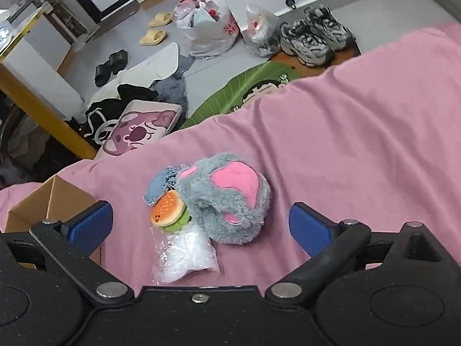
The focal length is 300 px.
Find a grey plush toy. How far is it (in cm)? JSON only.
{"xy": [225, 196], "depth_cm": 25.4}
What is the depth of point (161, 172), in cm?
38.9
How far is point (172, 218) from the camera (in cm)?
32.1
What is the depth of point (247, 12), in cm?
105.6
